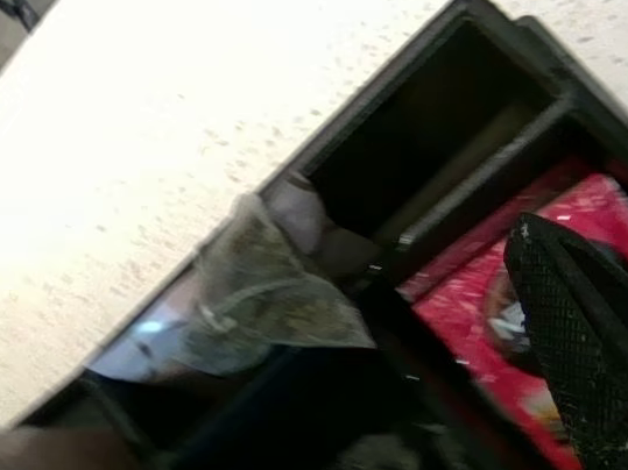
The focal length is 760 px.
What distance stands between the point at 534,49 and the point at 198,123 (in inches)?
6.82

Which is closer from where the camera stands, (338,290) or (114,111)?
(338,290)

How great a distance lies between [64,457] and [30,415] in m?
0.104

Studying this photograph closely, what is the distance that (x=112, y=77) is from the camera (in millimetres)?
387

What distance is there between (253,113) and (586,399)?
260 mm

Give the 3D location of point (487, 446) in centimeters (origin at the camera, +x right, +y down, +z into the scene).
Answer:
(4.9, 6.1, 23.0)

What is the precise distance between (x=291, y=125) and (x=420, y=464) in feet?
0.498

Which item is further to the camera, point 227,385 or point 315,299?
point 227,385

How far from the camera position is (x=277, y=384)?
0.245 m

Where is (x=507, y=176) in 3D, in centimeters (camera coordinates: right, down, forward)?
(5.2, -1.6, 22.5)

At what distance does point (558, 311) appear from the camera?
11.7 cm

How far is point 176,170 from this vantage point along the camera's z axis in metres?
0.357

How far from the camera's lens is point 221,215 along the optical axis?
1.114 feet

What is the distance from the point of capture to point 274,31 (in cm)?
35.5

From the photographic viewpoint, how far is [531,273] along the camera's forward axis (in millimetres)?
126

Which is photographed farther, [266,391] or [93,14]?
[93,14]

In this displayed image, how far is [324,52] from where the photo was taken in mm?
343

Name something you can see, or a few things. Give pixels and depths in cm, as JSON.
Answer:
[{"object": "red sachet", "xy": [461, 318], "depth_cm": 24.3}, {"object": "grey-green tea bag", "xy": [266, 298], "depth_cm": 21.0}]
